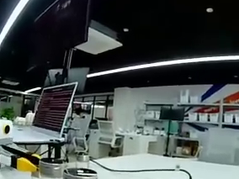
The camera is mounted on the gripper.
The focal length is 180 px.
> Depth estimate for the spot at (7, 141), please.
38.2 cm
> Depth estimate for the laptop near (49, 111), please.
80.7 cm
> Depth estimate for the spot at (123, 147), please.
373.8 cm
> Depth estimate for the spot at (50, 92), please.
88.3 cm
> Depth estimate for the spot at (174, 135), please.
507.4 cm
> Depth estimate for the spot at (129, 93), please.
606.7 cm
